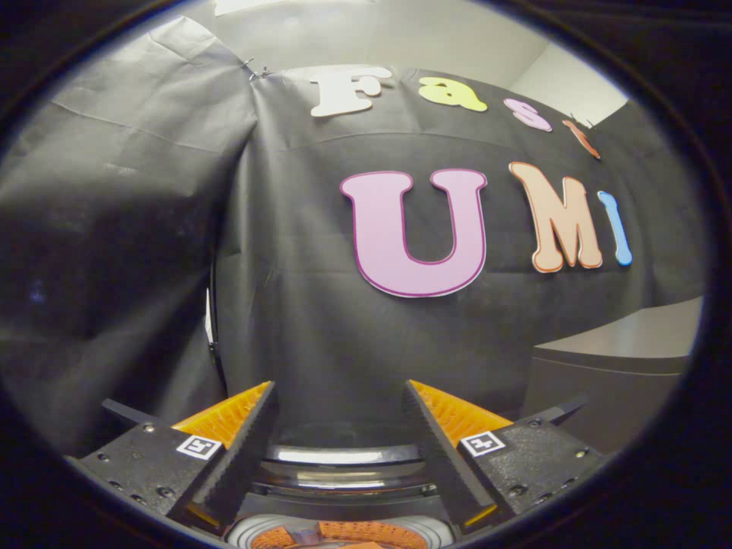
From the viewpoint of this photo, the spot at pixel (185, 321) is 318 mm away.
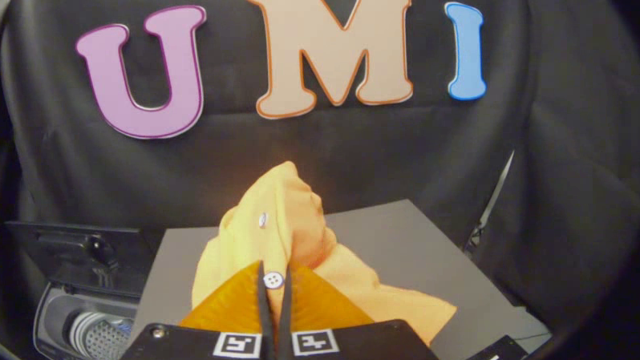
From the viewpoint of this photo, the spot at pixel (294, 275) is 124 mm away.
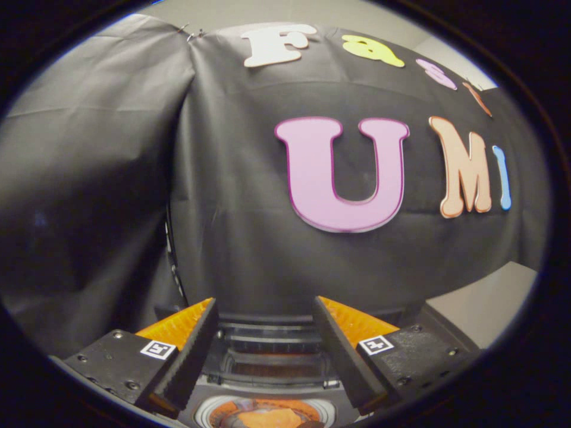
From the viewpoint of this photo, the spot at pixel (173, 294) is 397 mm away.
